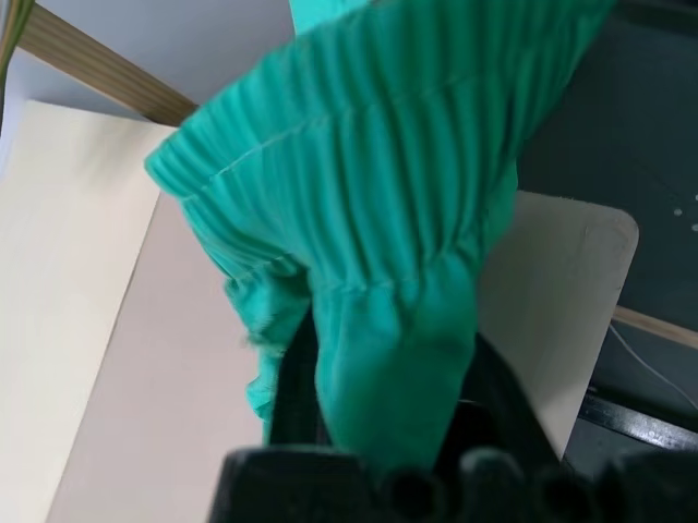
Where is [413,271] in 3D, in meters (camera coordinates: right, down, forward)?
(0.010, 0.002, 0.062)

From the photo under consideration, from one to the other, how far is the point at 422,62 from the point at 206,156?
40mm

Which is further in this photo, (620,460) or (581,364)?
(581,364)

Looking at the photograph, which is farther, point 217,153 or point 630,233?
point 630,233

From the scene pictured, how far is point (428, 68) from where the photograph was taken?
0.07 m

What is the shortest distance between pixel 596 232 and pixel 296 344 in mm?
219

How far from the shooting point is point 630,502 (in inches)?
1.87

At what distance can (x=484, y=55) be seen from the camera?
2.77 inches

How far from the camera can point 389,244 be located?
2.46 inches

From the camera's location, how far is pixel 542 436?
6.2 centimetres

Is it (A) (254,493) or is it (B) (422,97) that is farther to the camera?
(B) (422,97)

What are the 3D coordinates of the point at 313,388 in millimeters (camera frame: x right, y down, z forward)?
(-5, 19, 63)

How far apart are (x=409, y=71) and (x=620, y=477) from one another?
2.50 inches

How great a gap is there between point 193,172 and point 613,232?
227 millimetres

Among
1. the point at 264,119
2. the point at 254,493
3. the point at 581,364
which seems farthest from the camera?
the point at 581,364

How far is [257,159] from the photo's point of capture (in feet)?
0.23

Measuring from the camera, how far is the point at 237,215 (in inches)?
3.10

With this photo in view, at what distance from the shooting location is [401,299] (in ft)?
0.20

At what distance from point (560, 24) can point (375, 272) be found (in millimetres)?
55

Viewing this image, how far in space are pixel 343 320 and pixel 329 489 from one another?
0.02 meters

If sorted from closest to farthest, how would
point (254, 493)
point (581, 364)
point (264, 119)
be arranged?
point (254, 493)
point (264, 119)
point (581, 364)

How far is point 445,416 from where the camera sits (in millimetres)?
61

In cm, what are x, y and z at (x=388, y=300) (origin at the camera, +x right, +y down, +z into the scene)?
(0.6, 0.6, 6.1)
